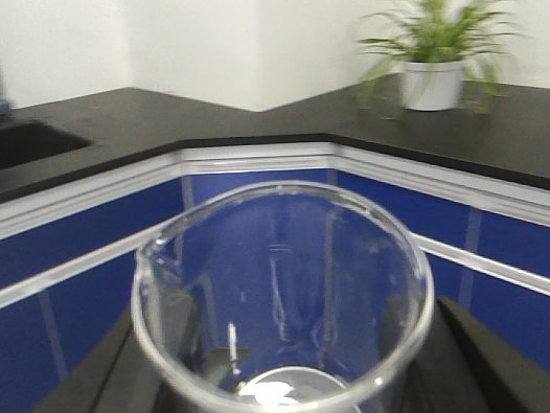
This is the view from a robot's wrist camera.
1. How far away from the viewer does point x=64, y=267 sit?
1156mm.
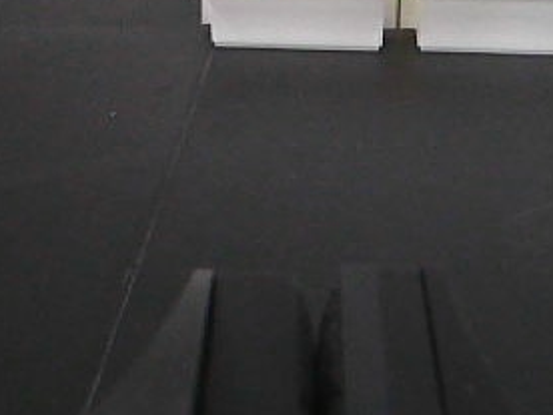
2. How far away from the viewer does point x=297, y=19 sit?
715mm.
